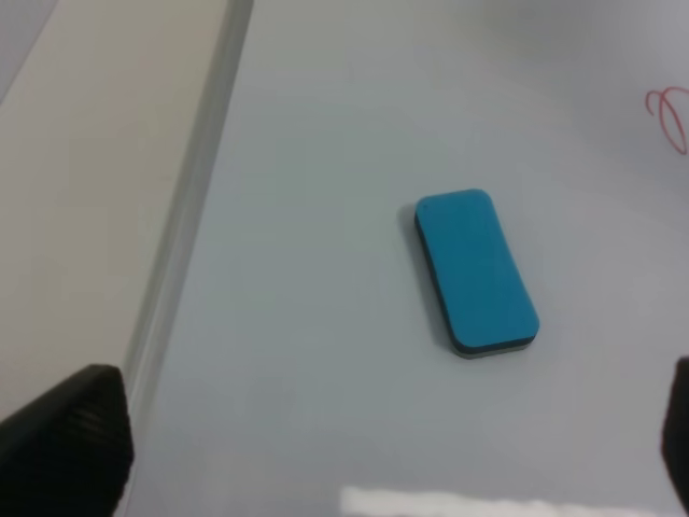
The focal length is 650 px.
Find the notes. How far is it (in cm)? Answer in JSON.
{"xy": [670, 117], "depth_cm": 47.0}
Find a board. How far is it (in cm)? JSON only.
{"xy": [322, 161], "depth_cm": 46.1}
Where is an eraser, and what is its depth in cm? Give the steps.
Pixel: (476, 269)
Opposite edges: (452, 192), (501, 351)
Apparent span = sqrt((501 - 452)**2 + (351 - 192)**2) = 166 px
Real span ~ 10.8 cm
Depth = focal length * real span / apparent span = 650 * 10.8 / 166 = 42.3 cm
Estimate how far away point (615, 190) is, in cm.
44.2
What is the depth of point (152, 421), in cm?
37.5
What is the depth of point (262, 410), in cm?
37.4
